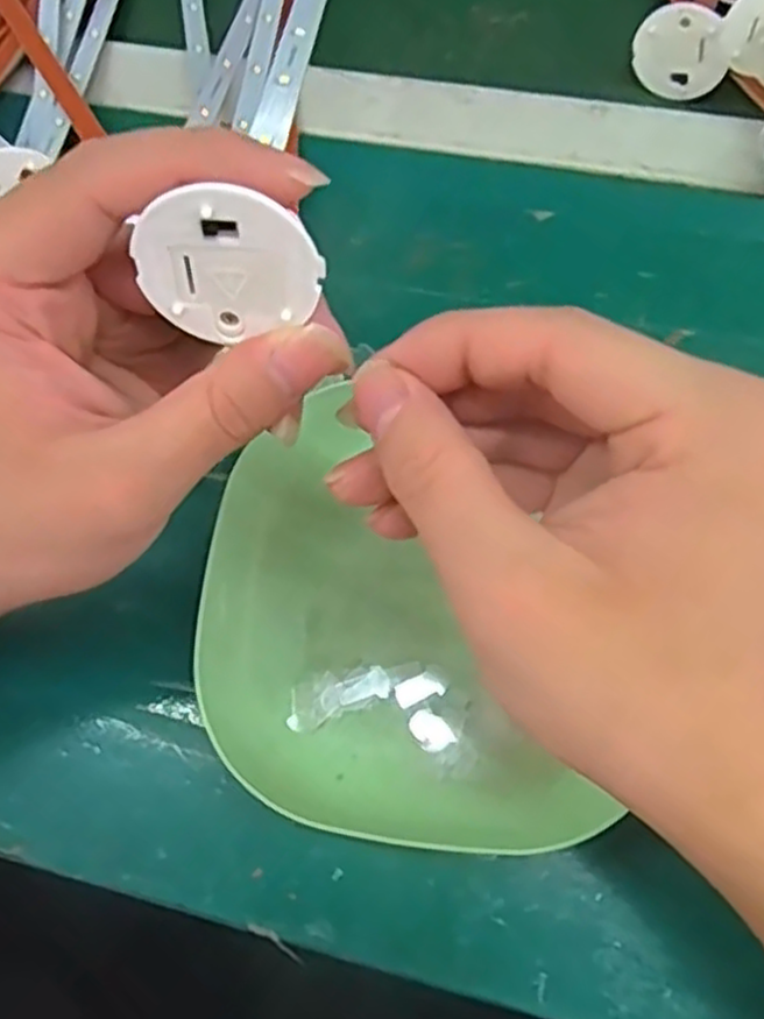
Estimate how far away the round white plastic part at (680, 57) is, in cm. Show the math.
Edges: (679, 1), (679, 101)
Actual size ~ 4.1 cm
Size in the image = 101 - 1 = 100 px
Focal length ~ 850 px
Distance from the camera = focal length * actual size / size in the image = 850 * 4.1 / 100 = 34.8 cm
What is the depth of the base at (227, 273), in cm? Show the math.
Edges: (134, 263), (326, 263)
Actual size ~ 3.9 cm
Size in the image = 326 - 134 = 192 px
Distance from the camera = focal length * actual size / size in the image = 850 * 3.9 / 192 = 17.3 cm
